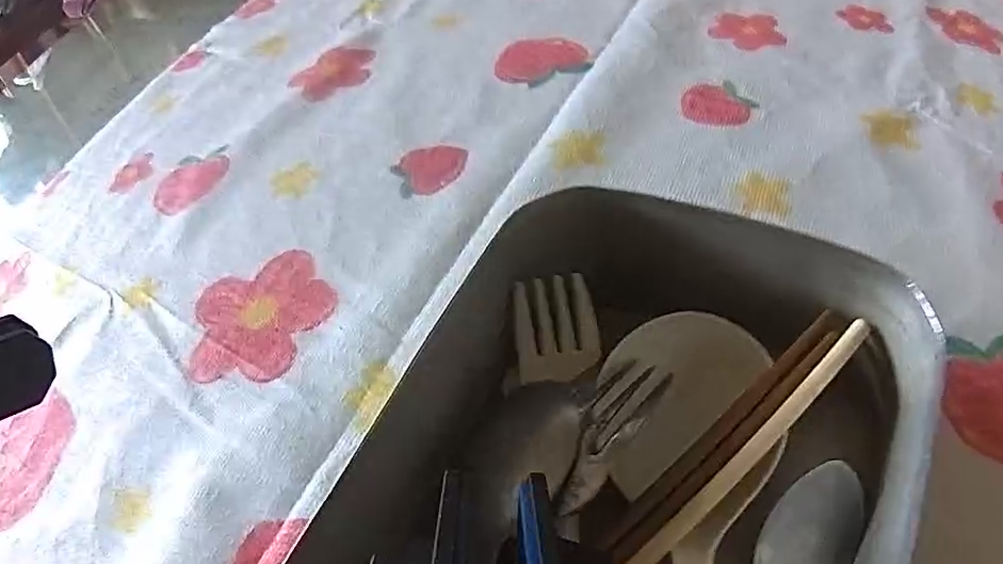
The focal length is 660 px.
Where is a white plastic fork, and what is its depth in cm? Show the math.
Pixel: (555, 338)
Edges: (551, 279), (561, 380)
Span in the image = sqrt((561 - 551)**2 + (380 - 279)**2) = 101 px
Actual span ~ 3.0 cm
Depth = focal length * actual span / span in the image = 660 * 3.0 / 101 = 19.6 cm
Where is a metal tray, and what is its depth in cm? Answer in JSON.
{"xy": [650, 256], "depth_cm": 18.4}
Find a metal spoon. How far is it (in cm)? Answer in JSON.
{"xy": [810, 540], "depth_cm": 14.7}
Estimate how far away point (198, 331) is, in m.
0.26
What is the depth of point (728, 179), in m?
0.25
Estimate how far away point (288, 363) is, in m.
0.24
